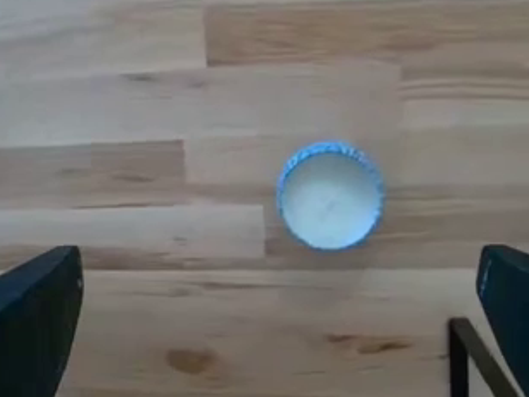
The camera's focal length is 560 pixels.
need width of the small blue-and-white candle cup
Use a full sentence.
A gripper closing on the small blue-and-white candle cup needs an opening of about 0.061 metres.
